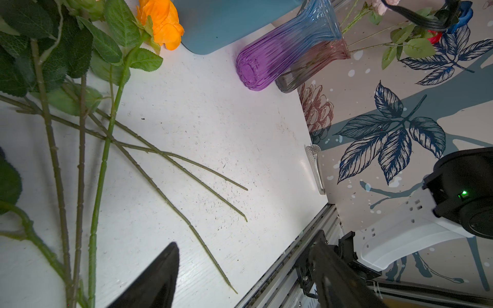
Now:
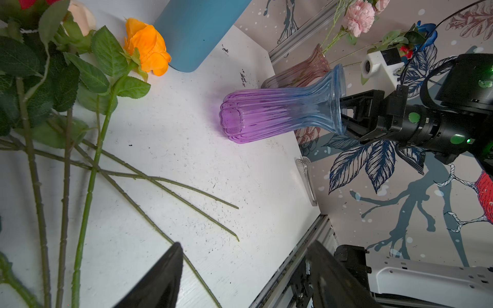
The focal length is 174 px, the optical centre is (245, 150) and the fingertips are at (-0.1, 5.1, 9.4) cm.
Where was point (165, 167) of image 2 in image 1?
[176, 143]
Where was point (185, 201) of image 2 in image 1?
[195, 178]
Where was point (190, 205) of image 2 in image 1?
[200, 183]
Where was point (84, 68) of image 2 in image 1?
[97, 35]
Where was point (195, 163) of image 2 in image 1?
[205, 142]
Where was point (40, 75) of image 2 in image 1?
[54, 37]
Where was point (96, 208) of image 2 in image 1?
[110, 177]
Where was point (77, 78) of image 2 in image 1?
[90, 45]
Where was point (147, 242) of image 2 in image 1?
[159, 214]
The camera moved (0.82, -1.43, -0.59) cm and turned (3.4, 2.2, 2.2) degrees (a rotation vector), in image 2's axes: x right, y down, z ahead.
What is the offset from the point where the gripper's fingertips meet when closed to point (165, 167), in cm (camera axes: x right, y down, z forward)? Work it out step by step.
Same point in image 1: (176, 143)
Lens distortion: small, but non-square pixels can throw off triangulation
Depth by eye ≈ 26.8 cm
Right of the camera = (x - centre x) * depth / focal length = (165 - 245) * 26.8 / 174 = -12.3 cm
Down from the camera = (y - centre y) * depth / focal length = (167 - 150) * 26.8 / 174 = 2.6 cm
Offset = (right, down, depth) - fingertips = (-12.3, 2.6, 26.8) - (-0.1, 5.1, 9.4) = (-12.2, -2.5, 17.4) cm
Between the fingers? no
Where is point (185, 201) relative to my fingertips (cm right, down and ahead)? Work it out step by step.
Same point in image 1: (195, 178)
Lens distortion: small, but non-square pixels can throw off triangulation
Depth by eye ≈ 26.6 cm
Right of the camera ≈ -9.3 cm
Down from the camera ≈ 7.4 cm
Offset = (right, down, depth) - fingertips = (-9.3, 7.4, 26.6) - (-0.1, 5.1, 9.4) = (-9.2, 2.3, 17.2) cm
Between the fingers? no
